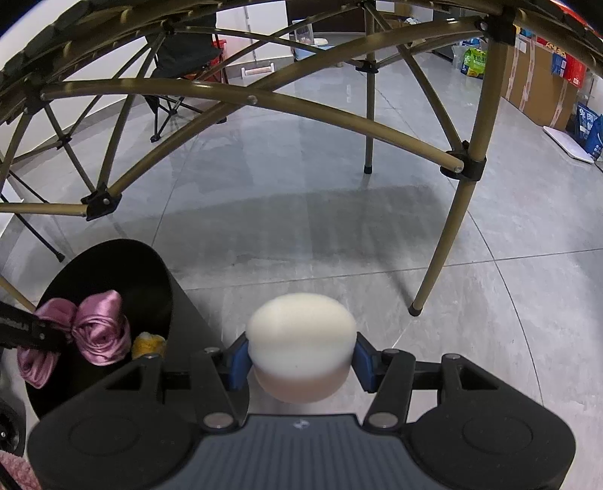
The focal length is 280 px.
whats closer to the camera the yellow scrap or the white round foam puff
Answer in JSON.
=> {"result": "white round foam puff"}
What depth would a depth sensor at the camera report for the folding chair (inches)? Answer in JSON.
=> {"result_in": 36.6}
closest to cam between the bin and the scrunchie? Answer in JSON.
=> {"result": "scrunchie"}
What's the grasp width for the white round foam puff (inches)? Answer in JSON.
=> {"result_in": 1.9}
